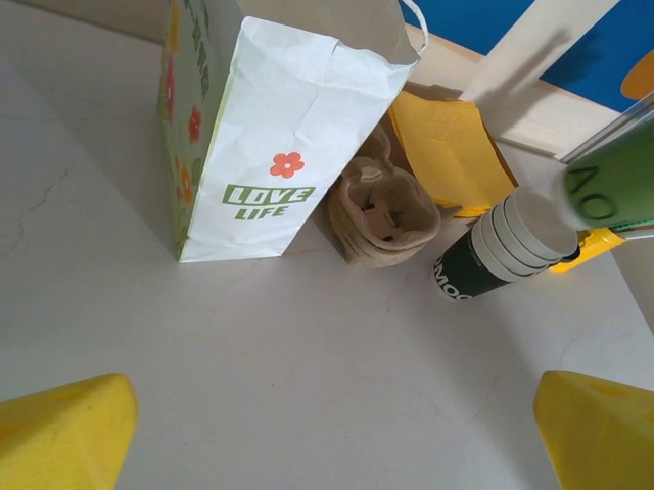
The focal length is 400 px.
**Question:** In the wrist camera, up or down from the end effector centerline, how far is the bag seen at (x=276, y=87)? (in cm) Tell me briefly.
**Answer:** Approximately 5.4 cm up.

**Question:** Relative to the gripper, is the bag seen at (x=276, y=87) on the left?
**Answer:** Yes

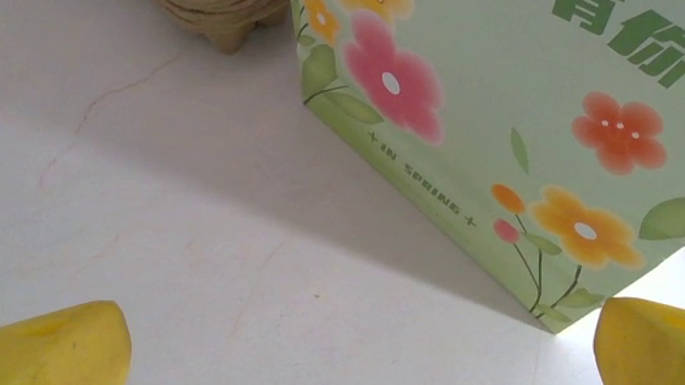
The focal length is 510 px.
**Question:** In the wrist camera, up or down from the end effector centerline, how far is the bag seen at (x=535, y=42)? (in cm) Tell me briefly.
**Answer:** Approximately 2.9 cm up.

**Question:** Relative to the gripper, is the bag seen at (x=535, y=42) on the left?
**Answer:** No

